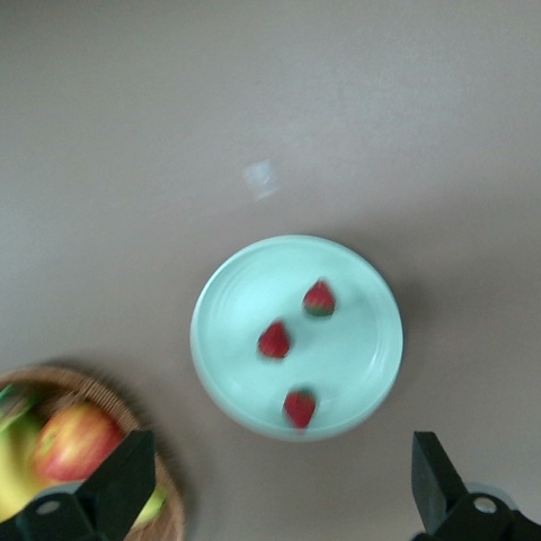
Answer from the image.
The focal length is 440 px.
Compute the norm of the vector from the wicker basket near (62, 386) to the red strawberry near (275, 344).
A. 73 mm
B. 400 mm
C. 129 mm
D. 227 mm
D
